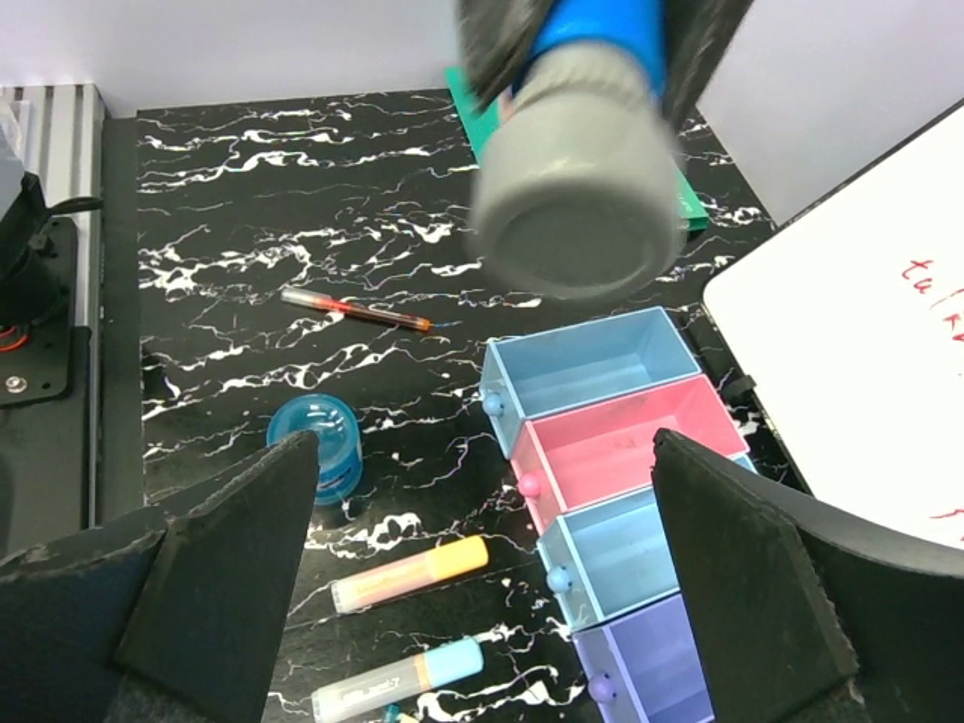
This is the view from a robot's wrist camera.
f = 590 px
Check the distance from my fingertips to the tube at pixel <579, 166>. Answer in m. Answer: 0.09 m.
